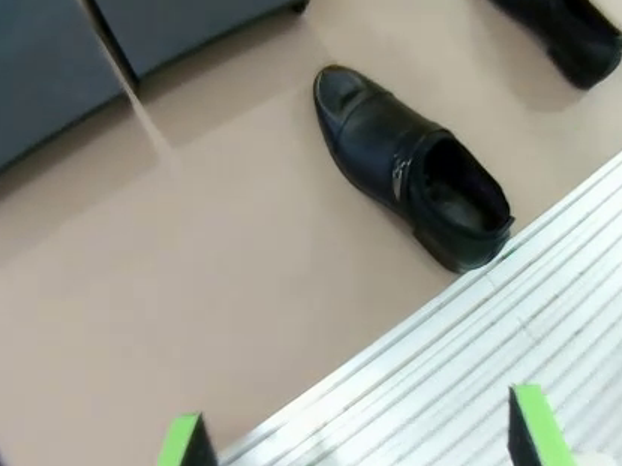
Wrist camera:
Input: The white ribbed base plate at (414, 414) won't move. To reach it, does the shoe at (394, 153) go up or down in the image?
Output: down
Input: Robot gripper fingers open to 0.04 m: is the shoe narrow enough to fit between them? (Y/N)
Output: N
